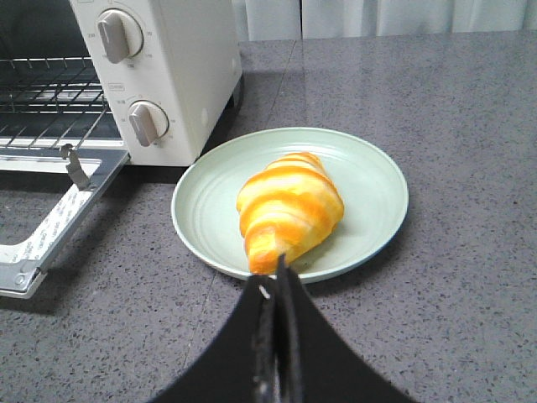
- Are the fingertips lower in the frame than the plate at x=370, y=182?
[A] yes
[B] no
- A
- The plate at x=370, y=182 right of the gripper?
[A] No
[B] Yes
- B
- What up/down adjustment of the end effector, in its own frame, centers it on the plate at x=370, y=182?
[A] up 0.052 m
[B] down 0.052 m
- B
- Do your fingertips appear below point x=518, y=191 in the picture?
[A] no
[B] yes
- B
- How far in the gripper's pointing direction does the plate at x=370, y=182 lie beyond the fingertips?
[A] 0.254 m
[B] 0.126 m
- A
